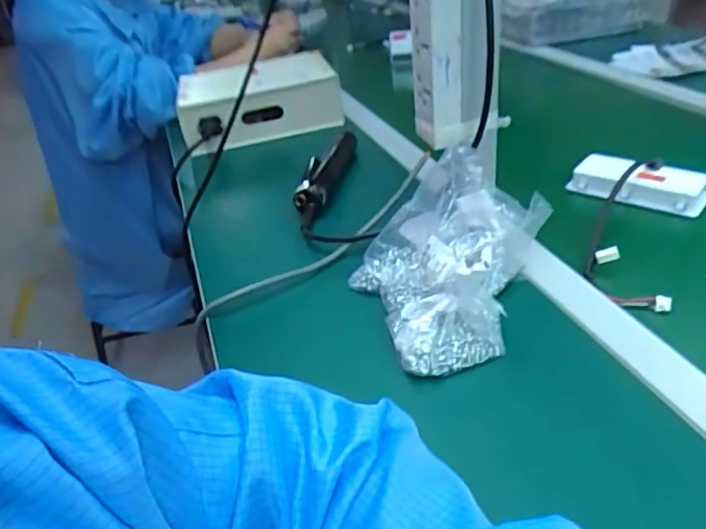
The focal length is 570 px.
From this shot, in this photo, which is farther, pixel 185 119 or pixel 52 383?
pixel 185 119

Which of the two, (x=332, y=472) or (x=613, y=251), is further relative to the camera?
(x=613, y=251)

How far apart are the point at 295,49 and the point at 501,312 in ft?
2.972

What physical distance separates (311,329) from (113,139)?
0.846 m

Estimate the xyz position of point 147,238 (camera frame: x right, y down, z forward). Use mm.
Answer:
(-517, -66, 1421)

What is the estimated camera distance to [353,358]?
1.819ft

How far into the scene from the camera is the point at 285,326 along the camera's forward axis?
56.9 centimetres

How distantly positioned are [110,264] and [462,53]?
1.213 metres

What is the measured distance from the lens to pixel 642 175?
0.651 m

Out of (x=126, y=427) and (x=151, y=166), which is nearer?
(x=126, y=427)

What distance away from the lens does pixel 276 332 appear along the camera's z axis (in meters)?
0.569

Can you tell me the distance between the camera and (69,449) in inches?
8.30

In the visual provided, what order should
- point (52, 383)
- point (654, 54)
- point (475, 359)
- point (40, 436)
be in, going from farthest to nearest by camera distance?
1. point (654, 54)
2. point (475, 359)
3. point (52, 383)
4. point (40, 436)

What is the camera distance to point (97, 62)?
3.657 ft

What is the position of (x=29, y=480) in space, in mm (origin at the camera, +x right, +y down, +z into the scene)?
(-114, 76, 200)

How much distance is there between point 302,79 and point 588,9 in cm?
67.4

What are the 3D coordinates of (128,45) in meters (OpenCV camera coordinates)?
(-0.485, -0.474, 1.221)

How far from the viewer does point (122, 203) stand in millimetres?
1349

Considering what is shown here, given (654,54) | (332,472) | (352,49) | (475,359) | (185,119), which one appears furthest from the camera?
(352,49)

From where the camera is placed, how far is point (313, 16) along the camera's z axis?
2.158m

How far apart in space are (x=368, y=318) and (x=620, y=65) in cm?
83.5

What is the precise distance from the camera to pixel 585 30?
1.215 m

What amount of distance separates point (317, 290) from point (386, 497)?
31.8 centimetres
